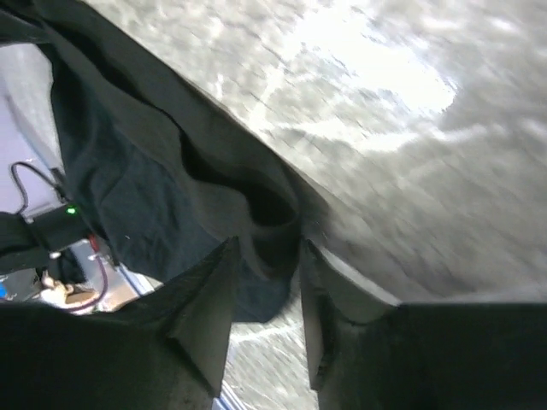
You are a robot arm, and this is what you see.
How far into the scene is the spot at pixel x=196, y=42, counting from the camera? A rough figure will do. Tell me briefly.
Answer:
Roughly 6 inches.
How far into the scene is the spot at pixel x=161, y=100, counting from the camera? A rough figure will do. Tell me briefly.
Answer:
Roughly 8 inches.
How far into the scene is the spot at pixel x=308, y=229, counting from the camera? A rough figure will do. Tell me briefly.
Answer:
Roughly 6 inches.
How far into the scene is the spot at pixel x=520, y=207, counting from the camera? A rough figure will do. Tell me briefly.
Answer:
Roughly 4 inches.
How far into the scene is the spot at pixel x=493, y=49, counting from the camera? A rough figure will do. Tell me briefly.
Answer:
Roughly 3 inches.
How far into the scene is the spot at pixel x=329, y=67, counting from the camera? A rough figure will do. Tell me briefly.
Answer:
Roughly 4 inches.
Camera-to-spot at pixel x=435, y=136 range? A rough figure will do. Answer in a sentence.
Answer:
The camera is 4 inches from the spot at pixel x=435, y=136.
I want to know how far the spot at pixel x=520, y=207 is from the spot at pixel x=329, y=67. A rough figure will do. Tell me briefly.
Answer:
Around 3 inches.
